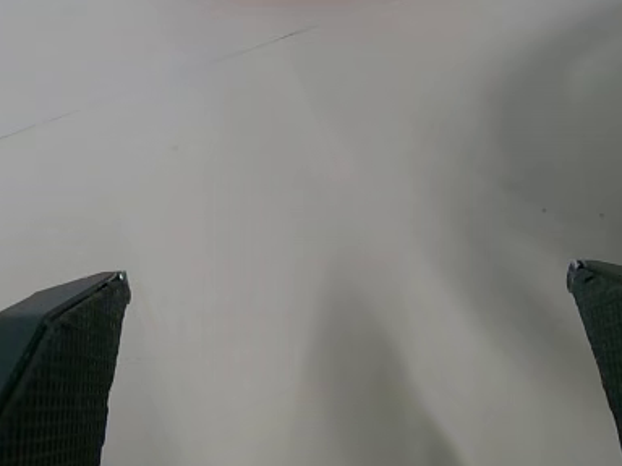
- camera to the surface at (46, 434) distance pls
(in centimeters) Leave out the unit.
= 6.8
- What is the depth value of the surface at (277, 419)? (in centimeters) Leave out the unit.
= 15.0
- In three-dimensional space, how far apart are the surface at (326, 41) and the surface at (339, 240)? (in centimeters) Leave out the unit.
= 14.7
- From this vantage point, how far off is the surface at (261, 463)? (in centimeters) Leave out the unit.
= 14.1
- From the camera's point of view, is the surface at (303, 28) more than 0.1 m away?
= yes
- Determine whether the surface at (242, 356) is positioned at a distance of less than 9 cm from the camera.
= no
